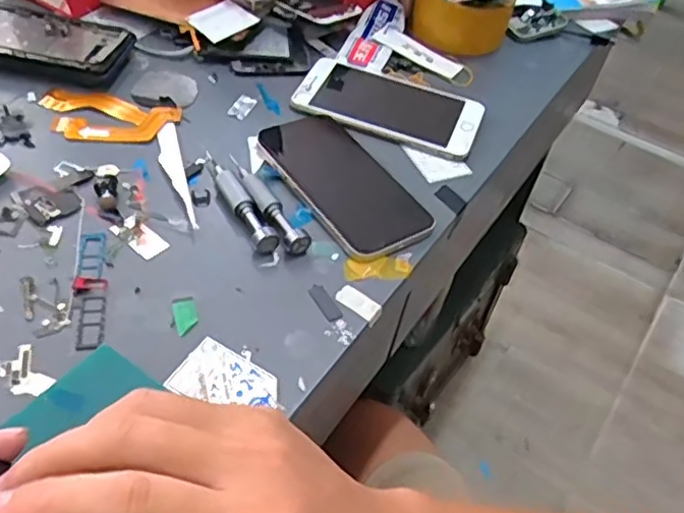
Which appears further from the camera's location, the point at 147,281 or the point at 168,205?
the point at 168,205

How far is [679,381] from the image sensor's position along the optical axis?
4.245 feet

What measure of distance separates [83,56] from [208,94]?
11.3 cm

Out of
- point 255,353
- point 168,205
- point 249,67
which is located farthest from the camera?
point 249,67

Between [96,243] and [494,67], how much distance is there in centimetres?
40.9

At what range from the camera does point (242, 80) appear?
566 millimetres

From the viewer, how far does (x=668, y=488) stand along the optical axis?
1147 millimetres

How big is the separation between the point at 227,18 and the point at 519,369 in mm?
947

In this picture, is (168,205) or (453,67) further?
(453,67)

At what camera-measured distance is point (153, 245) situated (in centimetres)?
42.1

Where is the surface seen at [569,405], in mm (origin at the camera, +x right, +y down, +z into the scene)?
(438, 288, 1261)

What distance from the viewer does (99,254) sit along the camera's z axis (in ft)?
1.34

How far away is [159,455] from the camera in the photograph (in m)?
0.23

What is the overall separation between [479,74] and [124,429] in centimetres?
49.6

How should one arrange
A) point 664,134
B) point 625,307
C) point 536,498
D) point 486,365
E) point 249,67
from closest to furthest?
point 249,67 < point 536,498 < point 486,365 < point 625,307 < point 664,134

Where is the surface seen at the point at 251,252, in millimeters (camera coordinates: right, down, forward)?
(-60, -2, 427)

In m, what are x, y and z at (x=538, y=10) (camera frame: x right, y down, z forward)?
(0.207, -0.259, 0.689)

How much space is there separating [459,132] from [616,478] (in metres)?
0.87

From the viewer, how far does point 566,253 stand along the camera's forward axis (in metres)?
1.53

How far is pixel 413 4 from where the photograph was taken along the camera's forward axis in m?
0.66

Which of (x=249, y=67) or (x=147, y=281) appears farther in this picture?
(x=249, y=67)

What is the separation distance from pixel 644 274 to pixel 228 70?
1.23 m

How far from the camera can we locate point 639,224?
5.355 ft
